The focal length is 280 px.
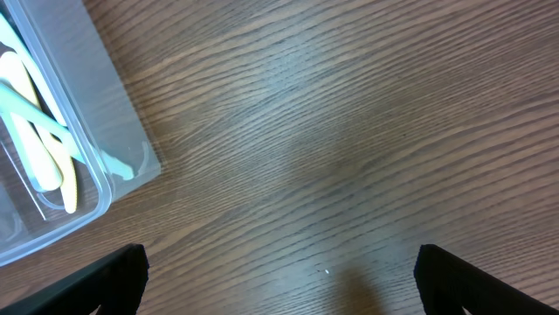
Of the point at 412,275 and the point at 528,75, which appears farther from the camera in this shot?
the point at 412,275

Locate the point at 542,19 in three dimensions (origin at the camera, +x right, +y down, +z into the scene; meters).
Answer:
(0.218, -0.112, 0.232)

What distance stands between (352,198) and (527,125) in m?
0.163

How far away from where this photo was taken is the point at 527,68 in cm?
23.8

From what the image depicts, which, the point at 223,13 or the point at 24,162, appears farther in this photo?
the point at 24,162

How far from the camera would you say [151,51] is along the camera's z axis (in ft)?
0.910

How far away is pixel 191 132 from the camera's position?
28.5 centimetres

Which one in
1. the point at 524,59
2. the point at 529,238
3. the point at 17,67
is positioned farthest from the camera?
the point at 17,67

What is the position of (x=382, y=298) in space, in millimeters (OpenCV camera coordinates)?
(106, 144, 284)

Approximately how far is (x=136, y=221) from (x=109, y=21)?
0.680 ft

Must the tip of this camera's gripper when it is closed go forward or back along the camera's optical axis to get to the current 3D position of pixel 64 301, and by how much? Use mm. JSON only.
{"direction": "back", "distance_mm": 34}

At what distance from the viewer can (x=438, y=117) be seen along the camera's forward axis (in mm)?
253

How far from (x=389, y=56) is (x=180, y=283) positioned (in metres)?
0.315

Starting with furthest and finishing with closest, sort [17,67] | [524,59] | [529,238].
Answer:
[17,67]
[529,238]
[524,59]

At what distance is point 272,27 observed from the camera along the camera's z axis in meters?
0.260

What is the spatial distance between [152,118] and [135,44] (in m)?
0.074

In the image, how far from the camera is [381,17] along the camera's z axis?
247 millimetres

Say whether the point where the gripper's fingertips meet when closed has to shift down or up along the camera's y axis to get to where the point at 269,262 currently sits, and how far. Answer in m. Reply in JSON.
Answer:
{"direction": "down", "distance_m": 0.075}

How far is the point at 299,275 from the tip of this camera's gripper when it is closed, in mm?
217

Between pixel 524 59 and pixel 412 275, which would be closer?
pixel 524 59

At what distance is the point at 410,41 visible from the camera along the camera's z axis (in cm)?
24.6

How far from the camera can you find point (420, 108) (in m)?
0.253

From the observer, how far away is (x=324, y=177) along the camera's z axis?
0.899 feet

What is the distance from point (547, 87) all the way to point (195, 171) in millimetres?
325

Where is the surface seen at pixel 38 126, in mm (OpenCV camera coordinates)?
(-252, -32, 297)

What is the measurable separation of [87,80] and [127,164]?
0.237 feet

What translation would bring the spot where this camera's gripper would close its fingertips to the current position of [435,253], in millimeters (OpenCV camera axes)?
(47, -6, -11)
